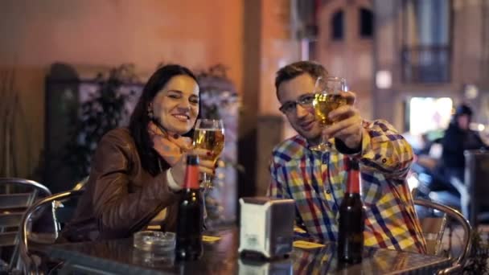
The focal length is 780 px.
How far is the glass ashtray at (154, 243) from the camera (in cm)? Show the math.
Opposite edges: (133, 239), (175, 243)
Physical size ≈ 11.5 cm
Size in the image = √((175 − 133)² + (243 − 239)²) = 42 px
Depth = focal length × physical size ÷ size in the image = 780 × 11.5 ÷ 42 = 213.6 cm
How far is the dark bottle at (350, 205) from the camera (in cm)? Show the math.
Opposite edges: (353, 159), (349, 264)
Physical size ≈ 27.3 cm
Size in the image = √((353 − 349)² + (264 − 159)²) = 105 px
Depth = focal length × physical size ÷ size in the image = 780 × 27.3 ÷ 105 = 202.8 cm
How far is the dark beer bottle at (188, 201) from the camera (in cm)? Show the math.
Opposite edges: (190, 154), (188, 260)
Physical size ≈ 27.0 cm
Size in the image = √((190 − 188)² + (260 − 154)²) = 106 px
Depth = focal length × physical size ÷ size in the image = 780 × 27.0 ÷ 106 = 198.7 cm
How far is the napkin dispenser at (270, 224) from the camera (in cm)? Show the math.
Opposite edges: (266, 197), (266, 258)
Physical size ≈ 15.6 cm
Size in the image = 258 − 197 = 61 px
Depth = focal length × physical size ÷ size in the image = 780 × 15.6 ÷ 61 = 199.5 cm
